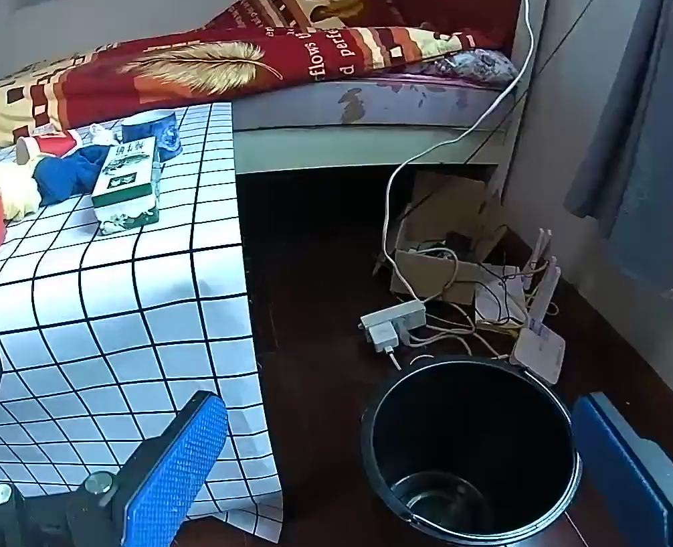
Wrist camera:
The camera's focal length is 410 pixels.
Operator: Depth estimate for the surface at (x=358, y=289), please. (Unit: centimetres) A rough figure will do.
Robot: 98 cm from the camera.
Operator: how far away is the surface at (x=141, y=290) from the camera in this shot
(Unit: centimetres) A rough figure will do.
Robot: About 28 cm from the camera.
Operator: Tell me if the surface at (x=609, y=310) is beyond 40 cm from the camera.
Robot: yes
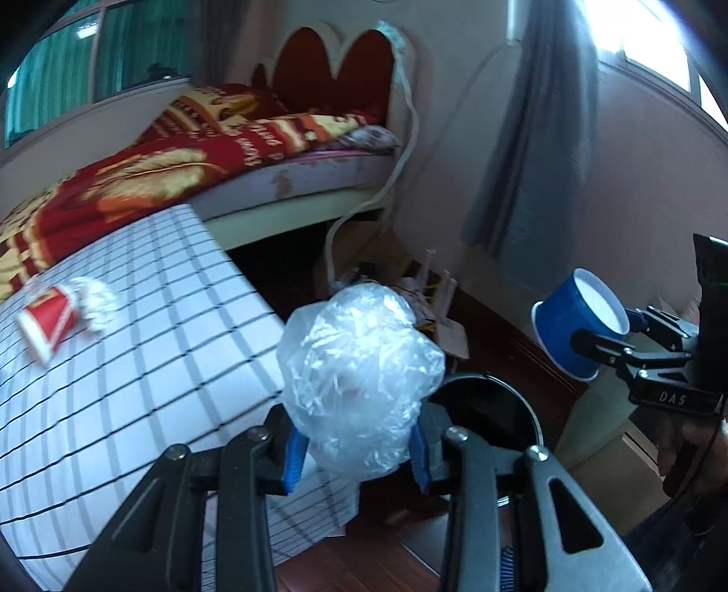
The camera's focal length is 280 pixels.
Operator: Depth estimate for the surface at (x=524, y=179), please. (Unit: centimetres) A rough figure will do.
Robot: 48 cm from the camera.
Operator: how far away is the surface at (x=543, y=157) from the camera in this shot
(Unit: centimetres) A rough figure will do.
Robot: About 42 cm from the camera.
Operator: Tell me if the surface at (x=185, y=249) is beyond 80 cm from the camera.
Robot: no
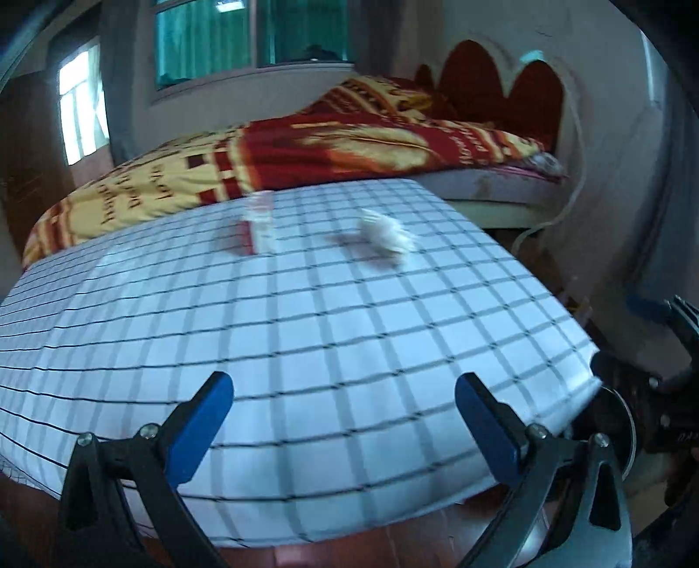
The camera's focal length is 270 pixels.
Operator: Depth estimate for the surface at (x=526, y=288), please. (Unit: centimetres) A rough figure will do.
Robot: 26 cm from the camera.
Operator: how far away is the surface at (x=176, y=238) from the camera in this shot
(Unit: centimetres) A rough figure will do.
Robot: About 38 cm from the camera.
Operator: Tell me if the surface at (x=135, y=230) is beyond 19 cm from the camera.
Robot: yes
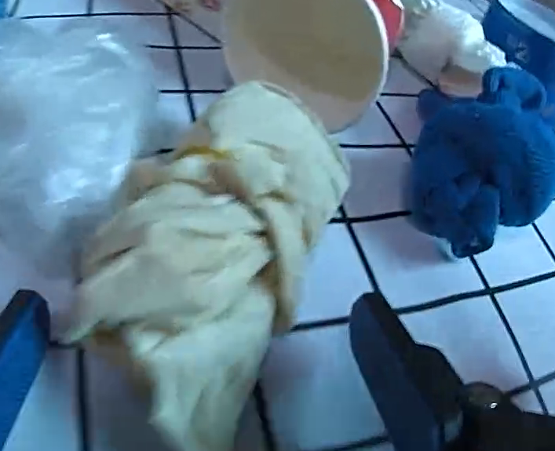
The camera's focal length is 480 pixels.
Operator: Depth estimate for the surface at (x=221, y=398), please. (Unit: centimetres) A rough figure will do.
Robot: 10 cm from the camera.
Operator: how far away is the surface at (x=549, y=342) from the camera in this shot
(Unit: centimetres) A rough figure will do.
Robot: About 15 cm from the camera.
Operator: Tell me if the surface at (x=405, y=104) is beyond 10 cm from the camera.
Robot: yes
